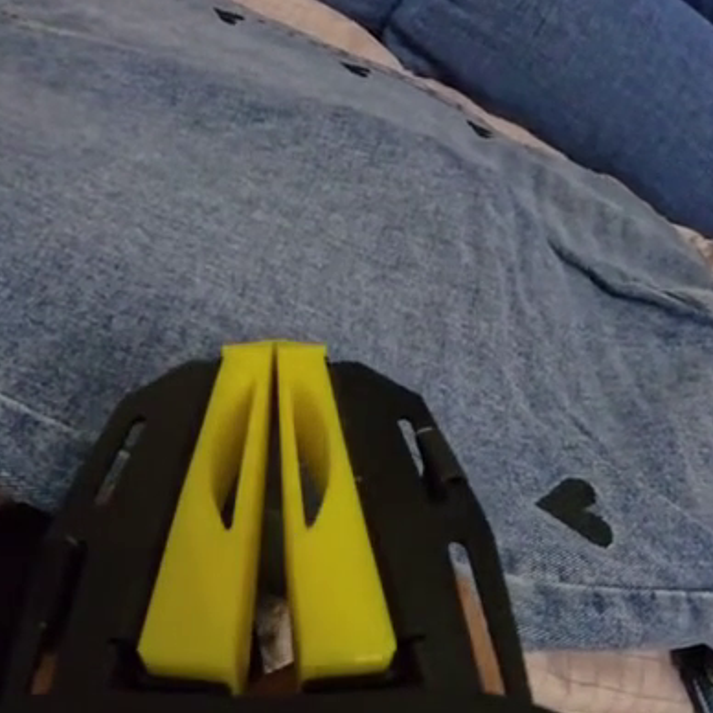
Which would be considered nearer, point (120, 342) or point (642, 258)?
point (120, 342)

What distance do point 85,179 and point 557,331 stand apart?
21.73 inches

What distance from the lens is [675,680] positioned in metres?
0.46

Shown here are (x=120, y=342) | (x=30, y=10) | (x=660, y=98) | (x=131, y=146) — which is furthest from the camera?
(x=660, y=98)

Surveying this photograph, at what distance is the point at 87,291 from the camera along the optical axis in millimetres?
390

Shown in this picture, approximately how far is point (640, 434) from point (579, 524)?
0.18 meters

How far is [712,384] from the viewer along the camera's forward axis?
2.037ft

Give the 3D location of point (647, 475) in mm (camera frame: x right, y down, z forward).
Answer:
(304, 120, 493)

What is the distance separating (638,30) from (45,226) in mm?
1397

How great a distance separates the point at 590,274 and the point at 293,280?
1.511ft

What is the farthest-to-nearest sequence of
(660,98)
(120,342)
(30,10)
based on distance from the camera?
(660,98), (30,10), (120,342)

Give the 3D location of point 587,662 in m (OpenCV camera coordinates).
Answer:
(0.216, 0.274, 0.406)

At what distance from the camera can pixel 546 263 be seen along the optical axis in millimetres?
673

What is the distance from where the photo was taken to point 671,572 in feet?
1.35

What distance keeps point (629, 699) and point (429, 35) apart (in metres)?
1.37

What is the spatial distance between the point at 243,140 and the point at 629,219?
0.72 m

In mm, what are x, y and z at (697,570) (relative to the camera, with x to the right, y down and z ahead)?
(331, 201, 421)

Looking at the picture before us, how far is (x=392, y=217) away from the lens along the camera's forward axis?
1.924 ft

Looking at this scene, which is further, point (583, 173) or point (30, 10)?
point (583, 173)

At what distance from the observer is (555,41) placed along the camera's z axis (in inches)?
43.41

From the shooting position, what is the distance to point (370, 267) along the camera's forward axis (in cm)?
53.8

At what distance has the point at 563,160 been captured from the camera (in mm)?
1207

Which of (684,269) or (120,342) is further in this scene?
(684,269)
